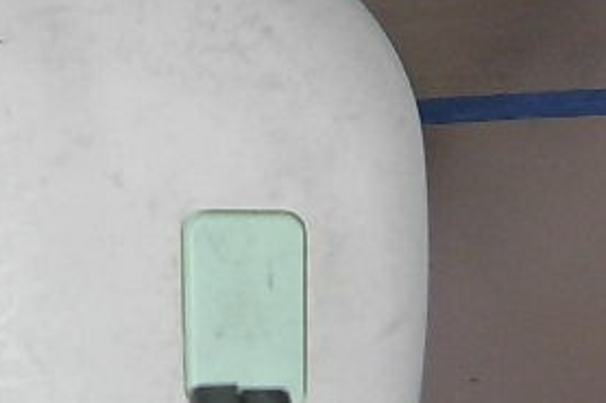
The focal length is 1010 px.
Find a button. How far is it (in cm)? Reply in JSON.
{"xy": [245, 301], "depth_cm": 21.4}
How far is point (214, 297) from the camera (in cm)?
21.4
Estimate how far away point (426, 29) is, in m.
0.380
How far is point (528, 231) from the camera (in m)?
0.388
